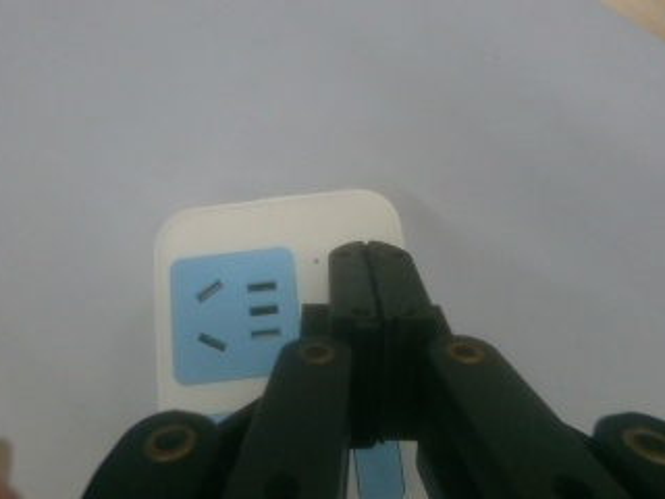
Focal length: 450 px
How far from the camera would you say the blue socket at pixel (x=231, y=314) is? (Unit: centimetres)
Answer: 12.3 cm
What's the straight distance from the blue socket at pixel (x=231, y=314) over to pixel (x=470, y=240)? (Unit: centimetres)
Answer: 8.8 cm
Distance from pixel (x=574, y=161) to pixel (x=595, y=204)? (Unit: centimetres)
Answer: 1.8 cm
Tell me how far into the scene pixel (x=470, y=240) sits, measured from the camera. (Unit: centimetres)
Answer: 16.0 cm
